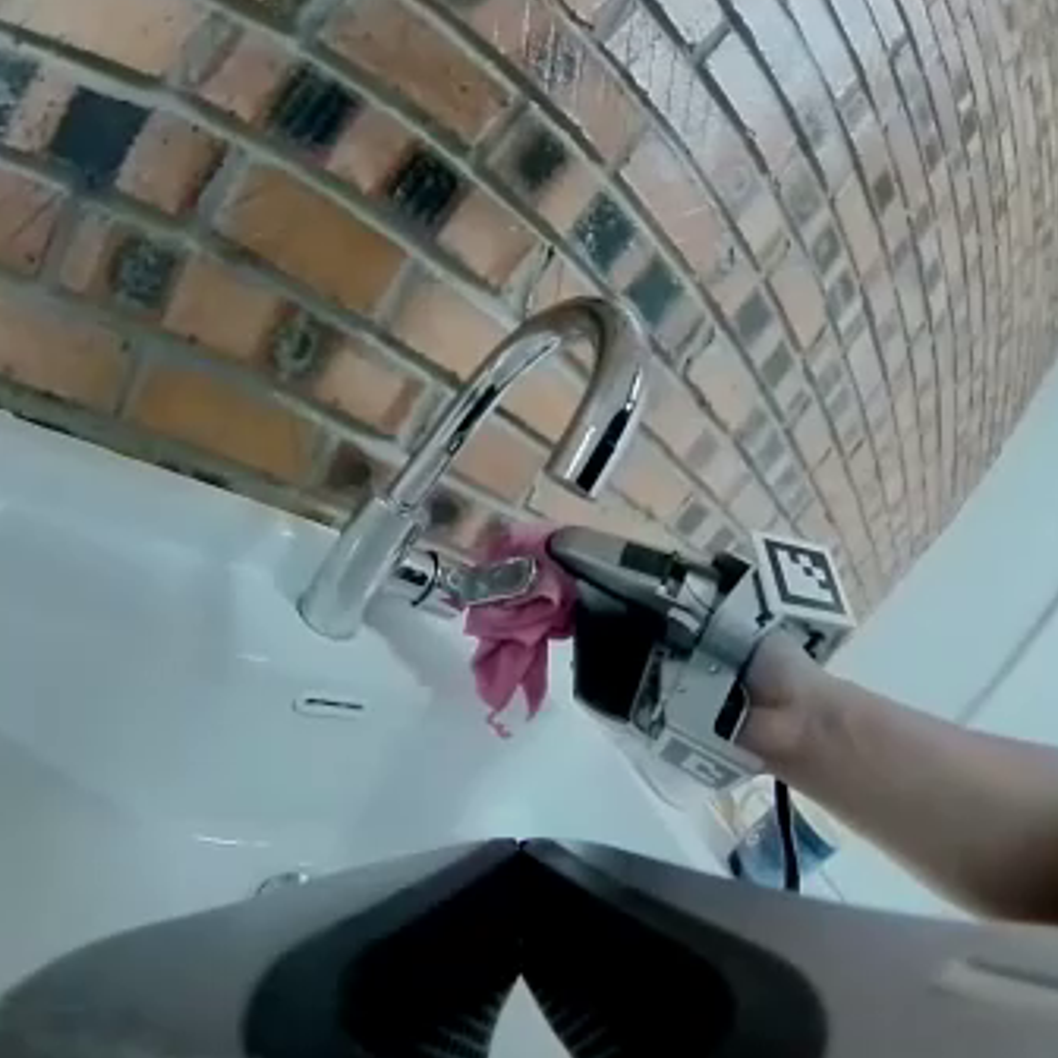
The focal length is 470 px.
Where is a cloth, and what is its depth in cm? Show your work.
Location: (511, 662)
Endpoints: (466, 615), (553, 640)
Size in the image = √((553 − 466)² + (640 − 615)²) = 91 px
Actual size ≈ 6.0 cm
Depth = focal length × actual size / size in the image = 470 × 6.0 / 91 = 31.0 cm
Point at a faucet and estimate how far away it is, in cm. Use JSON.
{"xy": [373, 555], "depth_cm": 29.7}
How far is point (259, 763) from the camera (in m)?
0.286
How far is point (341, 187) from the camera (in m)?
0.214
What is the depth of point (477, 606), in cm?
31.4
